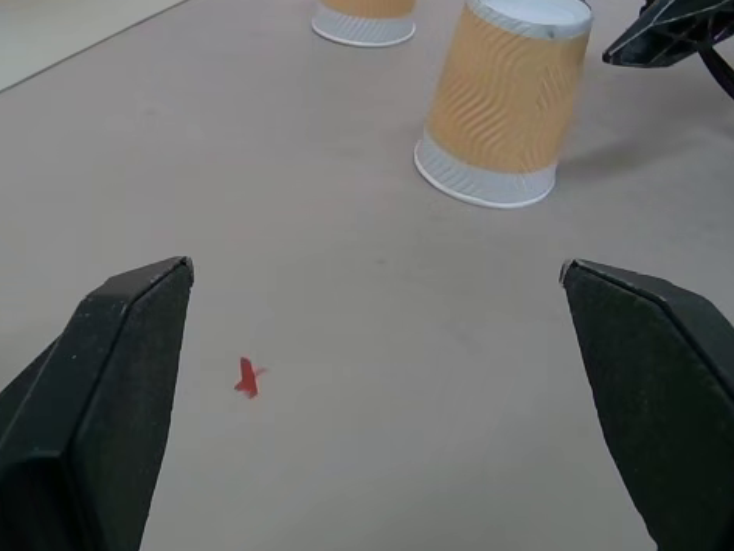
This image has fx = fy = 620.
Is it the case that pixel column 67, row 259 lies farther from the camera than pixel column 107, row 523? Yes
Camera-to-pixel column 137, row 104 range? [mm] Roughly 318 mm.
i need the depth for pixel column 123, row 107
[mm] The camera is 314 mm from pixel column 123, row 107.
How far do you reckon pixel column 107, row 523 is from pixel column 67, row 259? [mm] Looks like 194 mm.
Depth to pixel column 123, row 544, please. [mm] It's about 69 mm away.
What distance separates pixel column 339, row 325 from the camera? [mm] Looks like 230 mm.
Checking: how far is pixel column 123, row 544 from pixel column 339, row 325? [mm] Roughly 162 mm.
